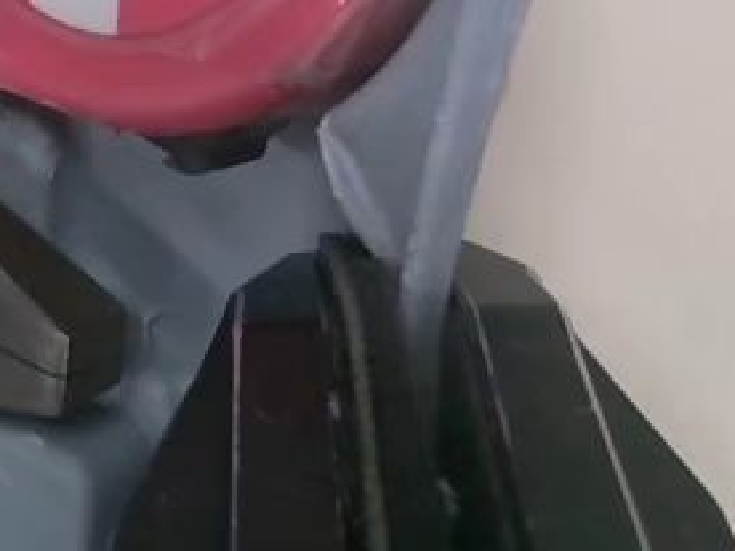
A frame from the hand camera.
what depth is the spot at pixel (342, 110) at
Close to 8.5 centimeters.
Relative to the camera, is the spot at pixel (709, 403) farther off than the spot at pixel (563, 371)? Return a boolean.
True
Which one is farther, camera-wise: the spot at pixel (360, 262) or the spot at pixel (709, 334)?
the spot at pixel (709, 334)
Camera-to-spot at pixel (246, 419) range?
It's 6.7 centimeters away.
If you stretched a string from the spot at pixel (446, 294) straight to the spot at pixel (709, 403), how long would it be?
Somewhere around 5.7 centimeters.
I'm wondering how far the spot at pixel (360, 262) is from the spot at pixel (563, 371).
1.9 centimeters or so.
Determine whether the spot at pixel (446, 294) is positioned at a distance of less than 19 centimeters from the camera. Return a boolean.
True
